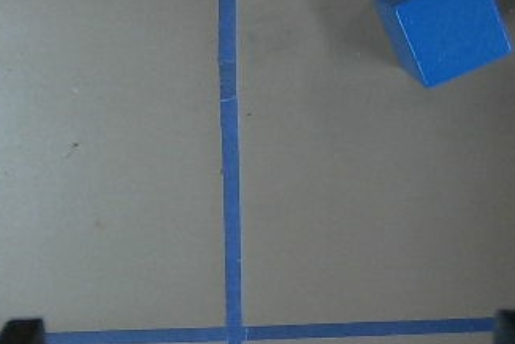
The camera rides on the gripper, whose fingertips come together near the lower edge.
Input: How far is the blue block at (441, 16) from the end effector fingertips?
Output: 254 mm
